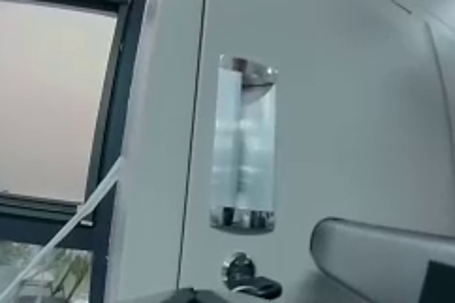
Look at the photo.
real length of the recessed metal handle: 11.1 cm
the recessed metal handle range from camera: 17.1 cm
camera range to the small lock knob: 15.0 cm
